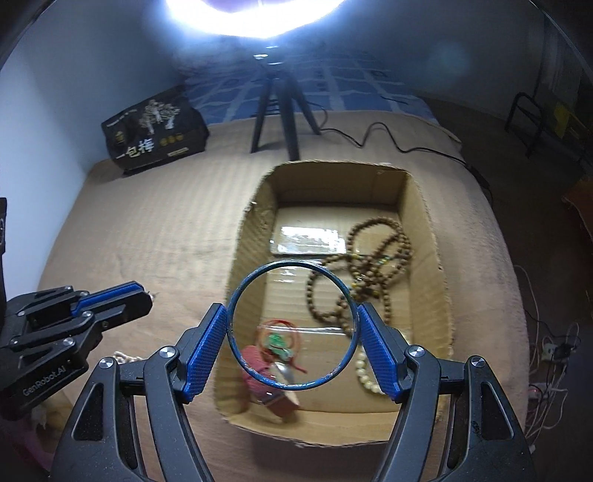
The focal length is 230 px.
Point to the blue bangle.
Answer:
(235, 298)

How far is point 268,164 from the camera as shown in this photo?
359 mm

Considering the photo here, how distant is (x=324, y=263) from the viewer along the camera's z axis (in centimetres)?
23.7

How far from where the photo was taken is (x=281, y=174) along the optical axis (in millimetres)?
257

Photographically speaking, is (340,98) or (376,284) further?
(340,98)

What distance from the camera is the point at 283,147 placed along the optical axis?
0.38 metres

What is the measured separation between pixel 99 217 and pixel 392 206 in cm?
56.3

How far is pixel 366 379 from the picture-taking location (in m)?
0.17

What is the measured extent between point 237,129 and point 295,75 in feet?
1.47

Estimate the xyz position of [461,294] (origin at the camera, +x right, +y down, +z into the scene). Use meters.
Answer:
(0.195, 0.055, 0.201)

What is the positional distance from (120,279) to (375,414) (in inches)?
14.74

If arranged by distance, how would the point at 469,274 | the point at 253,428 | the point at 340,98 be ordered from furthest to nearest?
the point at 340,98 > the point at 469,274 > the point at 253,428

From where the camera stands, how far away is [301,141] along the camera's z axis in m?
0.39

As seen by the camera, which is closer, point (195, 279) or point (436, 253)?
point (436, 253)

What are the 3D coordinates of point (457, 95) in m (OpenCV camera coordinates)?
(1.159, -1.043, 1.001)

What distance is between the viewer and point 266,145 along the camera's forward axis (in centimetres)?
39.0

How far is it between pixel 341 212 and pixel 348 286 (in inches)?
3.73

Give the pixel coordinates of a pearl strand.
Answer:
[124,357]

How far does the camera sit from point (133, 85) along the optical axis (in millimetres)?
566
